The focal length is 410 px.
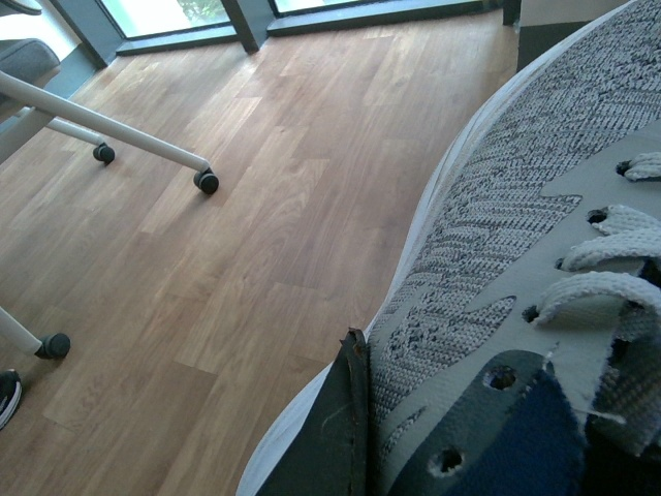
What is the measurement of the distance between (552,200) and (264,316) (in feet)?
2.25

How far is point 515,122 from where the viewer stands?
0.12 m

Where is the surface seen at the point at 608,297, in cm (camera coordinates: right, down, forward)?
(4.6, 0.7, 6.7)

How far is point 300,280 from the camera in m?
0.77

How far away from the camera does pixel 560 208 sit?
0.09m

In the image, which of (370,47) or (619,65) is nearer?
(619,65)

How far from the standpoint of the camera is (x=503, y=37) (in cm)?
105.8

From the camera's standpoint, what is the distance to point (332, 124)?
1.05 m

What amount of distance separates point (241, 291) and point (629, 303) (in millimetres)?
770

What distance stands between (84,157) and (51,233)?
14.88 inches

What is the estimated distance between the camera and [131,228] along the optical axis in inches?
41.40

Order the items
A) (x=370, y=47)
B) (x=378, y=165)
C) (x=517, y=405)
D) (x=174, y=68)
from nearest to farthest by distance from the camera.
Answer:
(x=517, y=405)
(x=378, y=165)
(x=370, y=47)
(x=174, y=68)

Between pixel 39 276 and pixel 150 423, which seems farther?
pixel 39 276

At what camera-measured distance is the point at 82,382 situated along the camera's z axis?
2.617 ft

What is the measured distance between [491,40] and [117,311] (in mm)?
1129

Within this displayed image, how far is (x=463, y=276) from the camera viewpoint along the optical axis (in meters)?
0.09

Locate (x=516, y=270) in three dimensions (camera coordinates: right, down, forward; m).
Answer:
(0.037, 0.003, 0.082)

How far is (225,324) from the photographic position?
0.76m

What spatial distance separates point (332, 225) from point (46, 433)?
0.66 metres

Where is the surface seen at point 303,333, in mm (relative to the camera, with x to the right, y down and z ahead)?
(-46, 134, 695)

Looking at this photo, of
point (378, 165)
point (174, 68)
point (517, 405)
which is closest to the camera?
point (517, 405)

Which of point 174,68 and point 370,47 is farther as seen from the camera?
point 174,68
